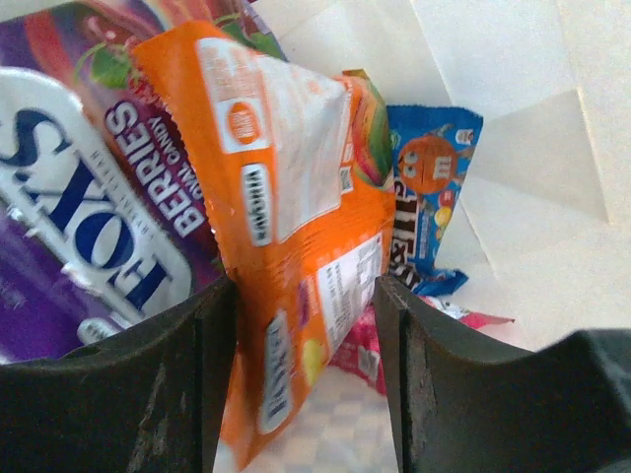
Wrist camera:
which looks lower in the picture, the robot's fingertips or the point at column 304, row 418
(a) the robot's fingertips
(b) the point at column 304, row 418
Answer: b
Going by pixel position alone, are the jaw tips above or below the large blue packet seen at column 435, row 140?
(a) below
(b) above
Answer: a
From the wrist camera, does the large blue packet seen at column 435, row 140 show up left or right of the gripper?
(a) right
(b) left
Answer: a
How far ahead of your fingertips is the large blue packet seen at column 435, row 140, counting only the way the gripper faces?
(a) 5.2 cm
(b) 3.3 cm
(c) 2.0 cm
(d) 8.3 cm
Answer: d
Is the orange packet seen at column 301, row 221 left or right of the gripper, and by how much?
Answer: 0.4 cm to the left
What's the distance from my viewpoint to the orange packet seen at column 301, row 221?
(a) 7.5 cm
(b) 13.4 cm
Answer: b
